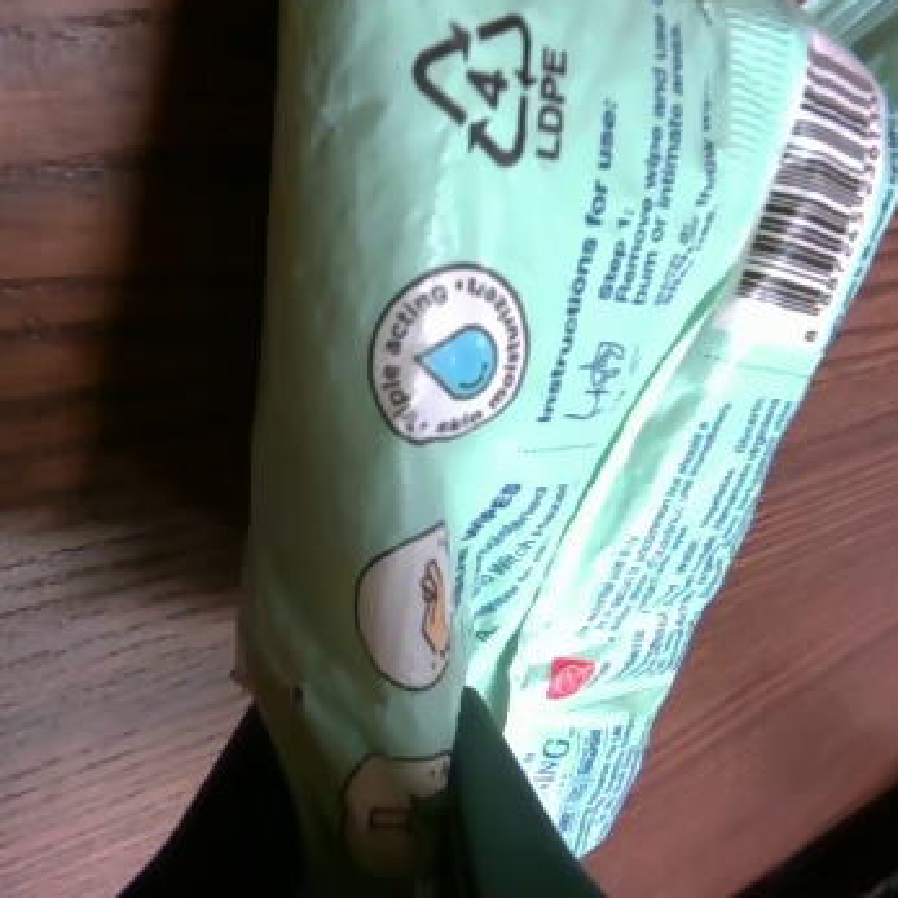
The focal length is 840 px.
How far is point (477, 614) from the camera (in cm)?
7.6
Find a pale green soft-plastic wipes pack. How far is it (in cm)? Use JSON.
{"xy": [601, 146], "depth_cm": 5.8}
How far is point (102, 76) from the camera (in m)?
0.07
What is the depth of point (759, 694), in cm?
24.6
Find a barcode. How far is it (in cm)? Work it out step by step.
Location: (808, 234)
Endpoints: (785, 309), (858, 66)
Apparent span = √((858 - 785)² + (309 - 66)²) = 254 px
Real span ≈ 2.2 cm
Depth = focal length · real span / apparent span = 840 · 2.2 / 254 = 7.3 cm
